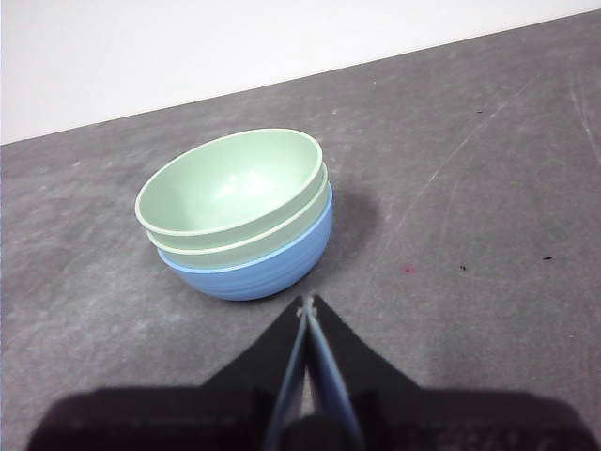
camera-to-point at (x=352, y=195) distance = 398 millimeters
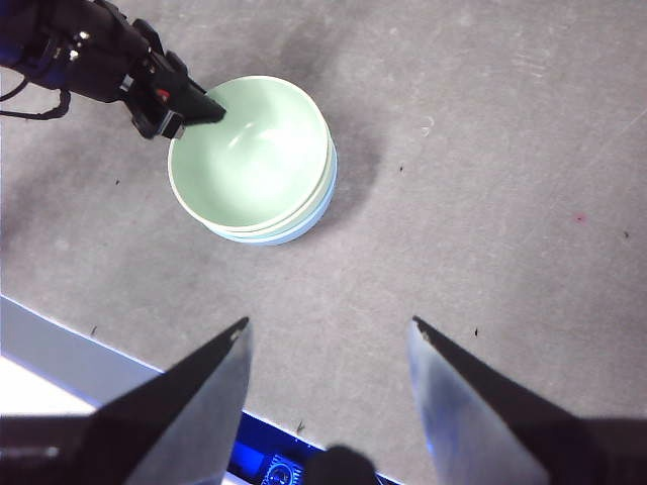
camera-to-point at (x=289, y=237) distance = 389 millimeters
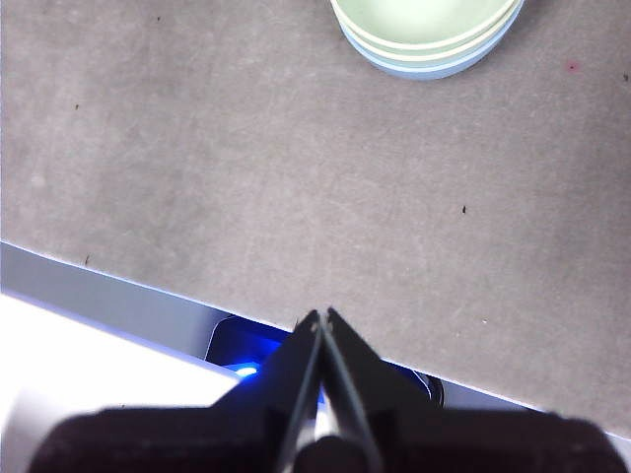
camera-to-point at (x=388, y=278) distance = 357 millimeters
